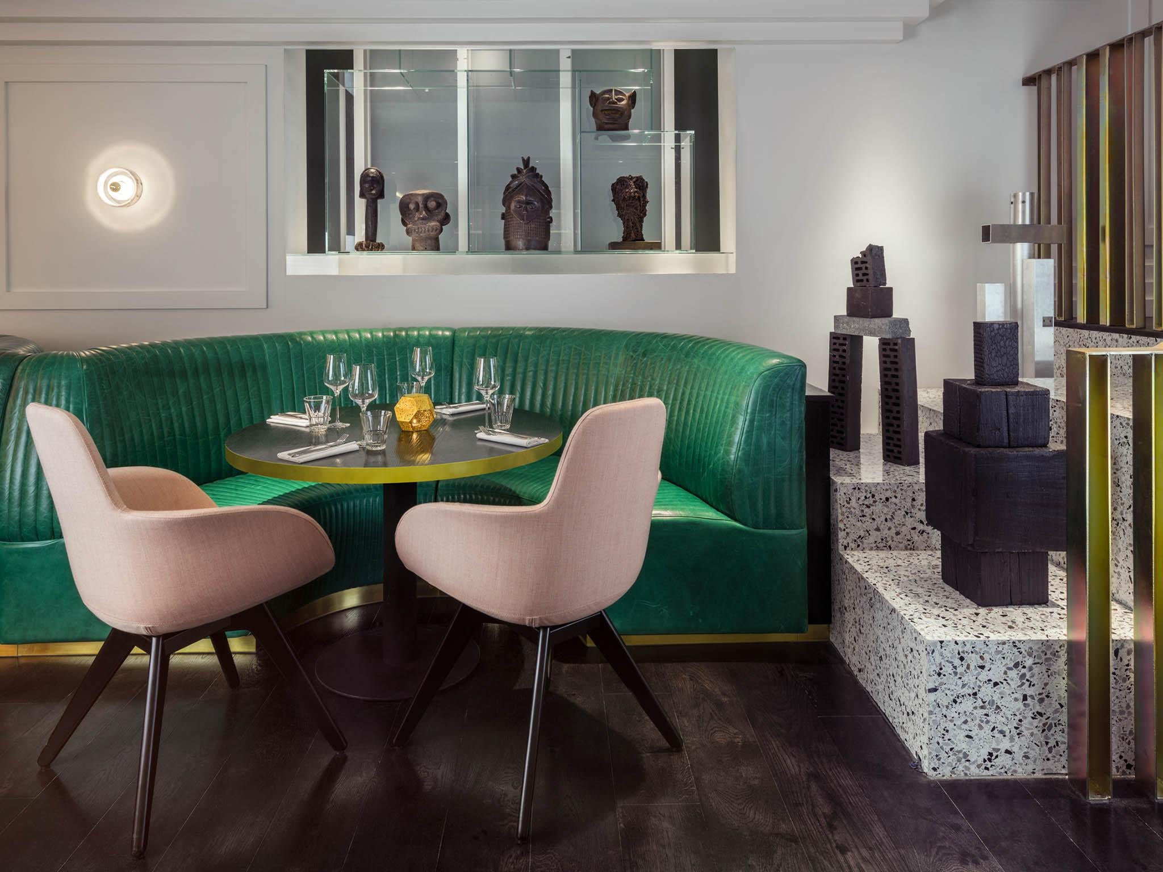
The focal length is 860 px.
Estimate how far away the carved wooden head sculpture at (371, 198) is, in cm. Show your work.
Endpoints: (370, 167), (369, 250)
Physical size ≈ 38.3 cm
Apparent size = √((370 − 369)² + (250 − 167)²) = 83 px
Depth = focal length × physical size ÷ apparent size = 860 × 38.3 ÷ 83 = 396.8 cm
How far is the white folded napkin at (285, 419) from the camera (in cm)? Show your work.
Endpoints: (266, 420), (309, 424)
Physical size ≈ 13.8 cm
Apparent size = √((309 − 266)² + (424 − 420)²) = 43 px
Depth = focal length × physical size ÷ apparent size = 860 × 13.8 ÷ 43 = 276.0 cm
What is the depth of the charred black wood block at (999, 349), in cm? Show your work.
Endpoints: (996, 321), (996, 386)
Physical size ≈ 17.4 cm
Apparent size = 386 − 321 = 65 px
Depth = focal length × physical size ÷ apparent size = 860 × 17.4 ÷ 65 = 230.2 cm
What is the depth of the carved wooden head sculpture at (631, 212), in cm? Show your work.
Endpoints: (628, 175), (630, 242)
Physical size ≈ 30.4 cm
Apparent size = √((630 − 628)² + (242 − 175)²) = 67 px
Depth = focal length × physical size ÷ apparent size = 860 × 30.4 ÷ 67 = 390.2 cm
